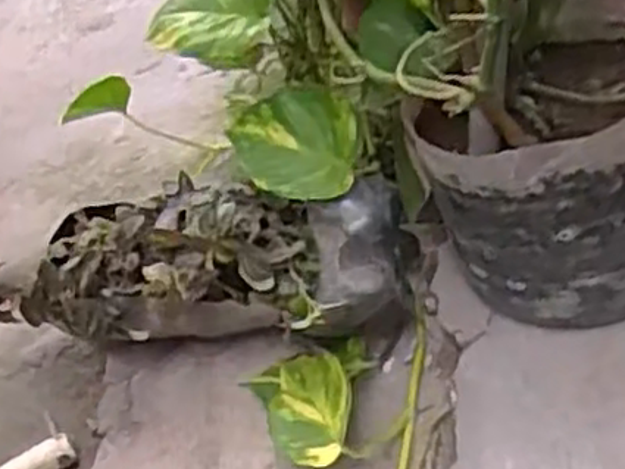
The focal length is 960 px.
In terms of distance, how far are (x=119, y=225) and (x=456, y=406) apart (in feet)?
0.830

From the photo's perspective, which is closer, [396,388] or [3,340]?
[396,388]

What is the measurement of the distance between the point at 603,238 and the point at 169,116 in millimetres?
556

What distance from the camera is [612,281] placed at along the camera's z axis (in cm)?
56.1

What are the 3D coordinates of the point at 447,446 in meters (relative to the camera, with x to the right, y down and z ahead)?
(0.080, 0.127, 0.584)

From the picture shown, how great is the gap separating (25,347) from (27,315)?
0.251ft

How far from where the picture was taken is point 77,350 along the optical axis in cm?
72.3

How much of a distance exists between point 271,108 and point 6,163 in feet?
1.821

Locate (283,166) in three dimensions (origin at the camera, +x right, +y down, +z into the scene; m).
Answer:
(-0.019, -0.043, 0.612)

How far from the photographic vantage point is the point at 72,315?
644 mm

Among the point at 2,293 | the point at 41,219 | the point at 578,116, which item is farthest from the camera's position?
the point at 41,219

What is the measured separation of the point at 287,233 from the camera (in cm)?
60.4

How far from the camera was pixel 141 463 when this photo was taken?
2.011ft

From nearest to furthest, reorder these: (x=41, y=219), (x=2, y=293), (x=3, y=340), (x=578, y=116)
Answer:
1. (x=578, y=116)
2. (x=2, y=293)
3. (x=3, y=340)
4. (x=41, y=219)

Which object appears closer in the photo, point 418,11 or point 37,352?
point 418,11

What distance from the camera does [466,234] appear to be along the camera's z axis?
0.577 meters

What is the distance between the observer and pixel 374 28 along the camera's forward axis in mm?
568

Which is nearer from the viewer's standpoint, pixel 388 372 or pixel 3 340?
pixel 388 372

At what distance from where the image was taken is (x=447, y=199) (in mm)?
567

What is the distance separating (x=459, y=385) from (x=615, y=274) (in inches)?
4.56

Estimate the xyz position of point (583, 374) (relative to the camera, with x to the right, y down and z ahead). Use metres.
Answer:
(0.156, 0.082, 0.580)

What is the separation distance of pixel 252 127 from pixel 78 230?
0.492 feet

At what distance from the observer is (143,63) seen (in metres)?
1.105
